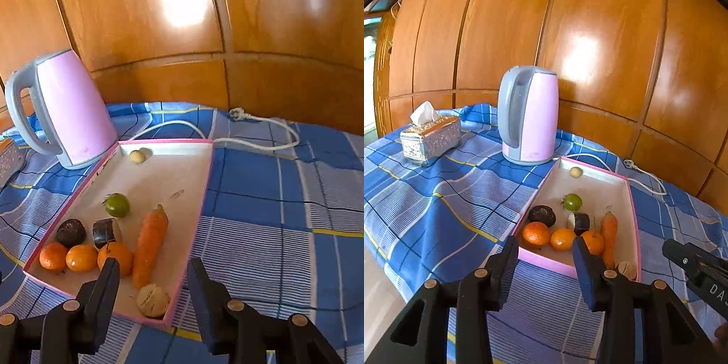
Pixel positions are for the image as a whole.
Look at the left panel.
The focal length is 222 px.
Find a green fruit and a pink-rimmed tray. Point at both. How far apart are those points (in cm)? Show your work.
Green fruit: pixel (117, 205), depth ≈ 29.3 cm
Pink-rimmed tray: pixel (188, 196), depth ≈ 30.8 cm
Offset in the image plane ≈ 9.7 cm
Depth offset = 30.8 − 29.3 = 1.5 cm
Distance = √(offset in the image plane² + depth offset²) = √(9.7² + 1.5²) = 9.8 cm
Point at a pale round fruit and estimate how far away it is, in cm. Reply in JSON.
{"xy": [153, 300], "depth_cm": 18.3}
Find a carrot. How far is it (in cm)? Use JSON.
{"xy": [150, 241], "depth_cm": 23.4}
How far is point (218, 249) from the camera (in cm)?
24.1
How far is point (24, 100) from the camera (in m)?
0.64
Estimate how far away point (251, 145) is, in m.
0.33
